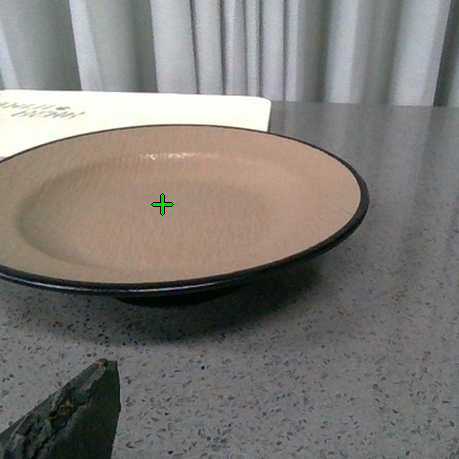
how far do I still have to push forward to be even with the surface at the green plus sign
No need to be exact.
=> 213mm
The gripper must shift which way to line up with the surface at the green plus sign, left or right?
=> left
